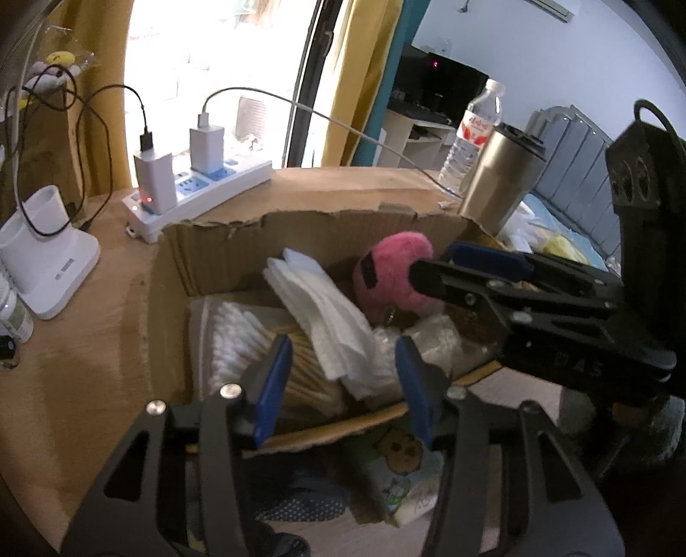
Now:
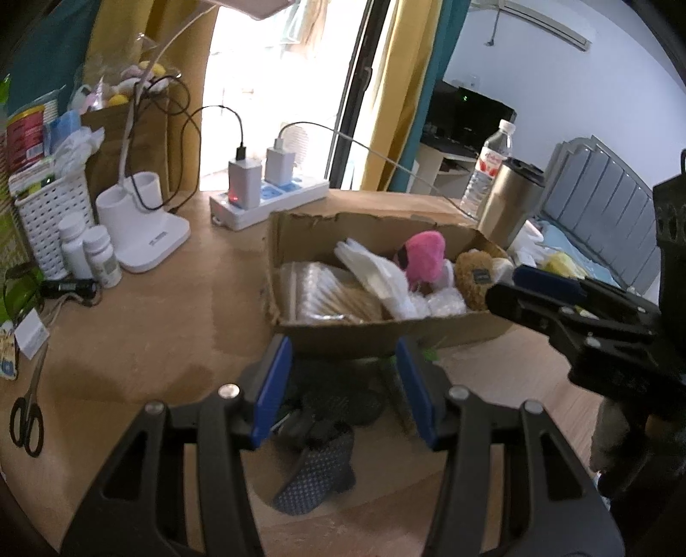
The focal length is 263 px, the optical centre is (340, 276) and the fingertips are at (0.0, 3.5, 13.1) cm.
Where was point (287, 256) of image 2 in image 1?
[202, 283]
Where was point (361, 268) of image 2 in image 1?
[299, 306]
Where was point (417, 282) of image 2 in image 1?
[390, 309]
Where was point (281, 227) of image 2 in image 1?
[183, 246]
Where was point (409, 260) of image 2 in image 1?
[378, 278]
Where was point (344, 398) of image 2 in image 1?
[290, 503]
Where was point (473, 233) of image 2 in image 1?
[465, 223]
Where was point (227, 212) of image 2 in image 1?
[138, 221]
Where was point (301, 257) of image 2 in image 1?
[221, 283]
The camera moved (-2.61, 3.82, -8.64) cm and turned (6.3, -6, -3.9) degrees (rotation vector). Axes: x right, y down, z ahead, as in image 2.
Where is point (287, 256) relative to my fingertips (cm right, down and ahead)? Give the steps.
Match in image 1: (202, 283)
Lens distortion: too large to triangulate
Depth ≈ 26.5 cm
Right of the camera ≈ -5.5 cm
Down from the camera ≈ -2.1 cm
Offset = (right, down, depth) - fingertips = (-5.5, -2.1, 26.5) - (0.0, 3.5, 13.1) = (-5.5, -5.6, 13.4) cm
Between the fingers? no
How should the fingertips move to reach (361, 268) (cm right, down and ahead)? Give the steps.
Match in image 1: (299, 306)
Lens distortion: small
Without the rotation = (299, 306) rotated by (-6.3, 6, 3.9) degrees = (323, 333)
Shift in y = 333 - 268 = 65 px
Pixels from centre = 333 - 276 = 57 px
Depth = (focal length * move down - pixels from centre * move ahead) / shift = (263 * 3.82 - 57 * (-8.64)) / 65 = (1004.66 - (-492.48)) / 65 = 1497.14 / 65 = 23.0 cm
Right of the camera = (x - centre x) * depth / focal length = (361 - 340) * 23.0 / 263 = 1.8 cm
Down from the camera = (y - centre y) * depth / focal length = (268 - 276) * 23.0 / 263 = -0.7 cm
Offset = (right, down, depth) - fingertips = (1.8, -0.7, 23.0) - (0.0, 3.5, 13.1) = (1.8, -4.2, 9.9) cm
Between the fingers? no
